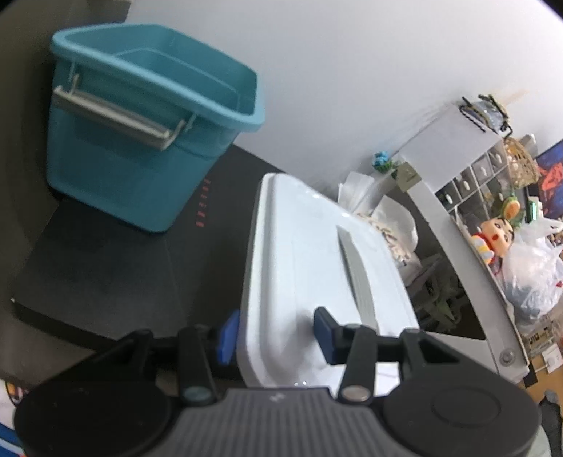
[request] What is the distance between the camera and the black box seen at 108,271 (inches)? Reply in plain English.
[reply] The black box seen at 108,271 has a depth from the camera of 7.6 in.
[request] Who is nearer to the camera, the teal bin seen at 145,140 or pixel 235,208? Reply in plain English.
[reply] Looking at the teal bin seen at 145,140 and pixel 235,208, the camera sits closer to the teal bin seen at 145,140.
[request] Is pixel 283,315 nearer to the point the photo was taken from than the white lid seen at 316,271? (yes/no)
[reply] Yes
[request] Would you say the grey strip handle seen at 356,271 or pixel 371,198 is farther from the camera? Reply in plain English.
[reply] Comparing the grey strip handle seen at 356,271 with pixel 371,198, the object at greater depth is pixel 371,198.
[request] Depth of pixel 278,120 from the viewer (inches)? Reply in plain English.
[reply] The depth of pixel 278,120 is 19.0 in.
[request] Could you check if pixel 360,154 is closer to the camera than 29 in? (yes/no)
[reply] Yes
